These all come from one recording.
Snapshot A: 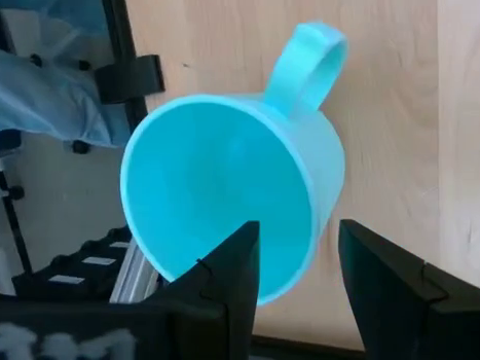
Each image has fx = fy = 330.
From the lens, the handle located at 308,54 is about 0.113m away.
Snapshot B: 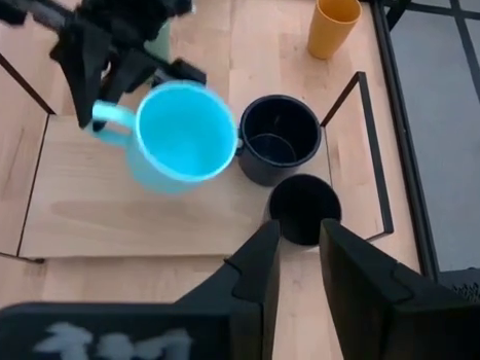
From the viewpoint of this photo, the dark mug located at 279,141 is 0.504m away.
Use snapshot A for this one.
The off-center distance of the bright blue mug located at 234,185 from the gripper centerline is 0.028m left.
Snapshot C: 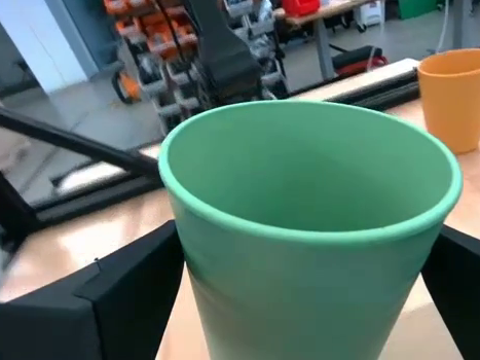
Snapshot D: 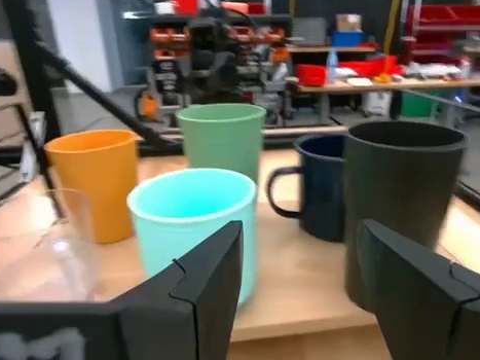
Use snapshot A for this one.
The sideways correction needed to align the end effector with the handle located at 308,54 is 0.004m right.
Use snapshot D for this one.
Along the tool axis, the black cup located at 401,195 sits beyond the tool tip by 0.086m.
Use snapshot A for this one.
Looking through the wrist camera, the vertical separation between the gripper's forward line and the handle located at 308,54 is 0.055m up.
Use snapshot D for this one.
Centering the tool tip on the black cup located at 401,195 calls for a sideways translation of 0.069m right.
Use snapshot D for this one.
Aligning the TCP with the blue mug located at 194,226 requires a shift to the left.
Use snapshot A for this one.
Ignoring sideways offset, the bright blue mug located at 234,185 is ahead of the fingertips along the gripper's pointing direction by 0.068m.
